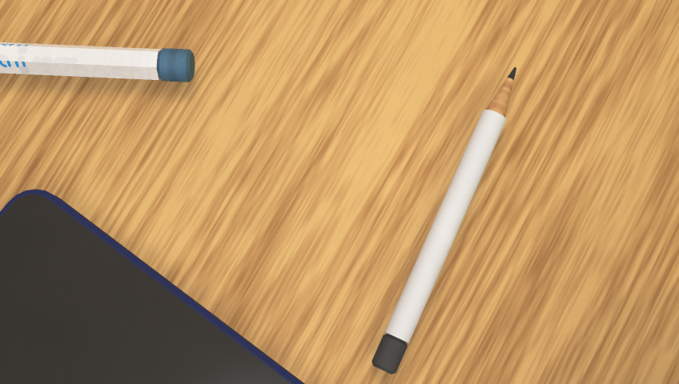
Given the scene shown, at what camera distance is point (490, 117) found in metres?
0.26

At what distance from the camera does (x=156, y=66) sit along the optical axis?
0.850 feet

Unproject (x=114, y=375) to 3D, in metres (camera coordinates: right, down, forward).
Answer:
(-0.069, 0.056, 0.242)

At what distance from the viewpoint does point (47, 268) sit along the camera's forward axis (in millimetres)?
249

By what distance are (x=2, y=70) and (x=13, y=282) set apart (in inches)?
2.81

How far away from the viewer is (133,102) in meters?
0.27

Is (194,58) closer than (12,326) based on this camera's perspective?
No

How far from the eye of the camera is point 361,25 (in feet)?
0.89

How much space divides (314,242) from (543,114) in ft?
0.29

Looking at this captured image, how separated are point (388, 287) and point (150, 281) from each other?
0.08 meters

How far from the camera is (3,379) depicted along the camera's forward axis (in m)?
0.24

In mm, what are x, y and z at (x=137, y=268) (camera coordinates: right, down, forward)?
(-64, 24, 248)

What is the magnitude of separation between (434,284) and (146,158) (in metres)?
0.10

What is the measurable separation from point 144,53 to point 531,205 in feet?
0.45

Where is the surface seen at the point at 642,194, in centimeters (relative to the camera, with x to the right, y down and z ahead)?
(10.0, 0.1, 26.0)

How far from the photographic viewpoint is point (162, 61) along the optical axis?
259 mm

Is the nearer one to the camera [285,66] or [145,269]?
[145,269]

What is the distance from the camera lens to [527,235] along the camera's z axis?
0.846 ft

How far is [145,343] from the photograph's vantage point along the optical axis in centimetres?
24.4

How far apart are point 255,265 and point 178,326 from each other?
31 mm
